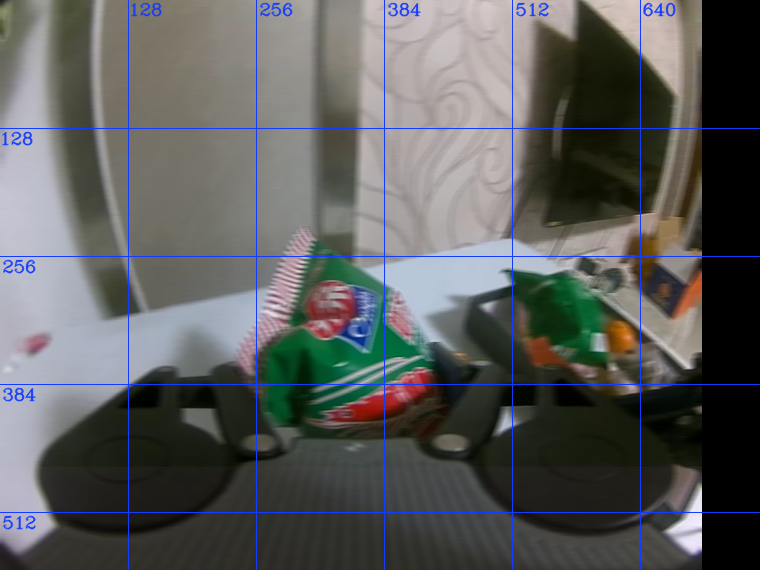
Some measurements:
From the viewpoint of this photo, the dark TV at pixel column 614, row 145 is 596 millimetres away.
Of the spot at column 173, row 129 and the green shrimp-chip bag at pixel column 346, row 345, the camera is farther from the spot at column 173, row 129.
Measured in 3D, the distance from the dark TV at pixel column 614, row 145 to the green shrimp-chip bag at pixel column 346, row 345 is 903 millimetres.
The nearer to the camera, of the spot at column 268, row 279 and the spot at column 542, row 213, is the spot at column 268, row 279.
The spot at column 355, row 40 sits 329 millimetres from the camera.
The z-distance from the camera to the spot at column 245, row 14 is 274 millimetres.
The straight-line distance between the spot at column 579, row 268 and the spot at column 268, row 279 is 984 millimetres.
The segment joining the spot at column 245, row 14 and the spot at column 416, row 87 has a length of 284 millimetres.
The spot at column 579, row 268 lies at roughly 910 millimetres from the camera.
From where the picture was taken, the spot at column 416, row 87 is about 451 millimetres away.
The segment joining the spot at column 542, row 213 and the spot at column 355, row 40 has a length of 626 millimetres.
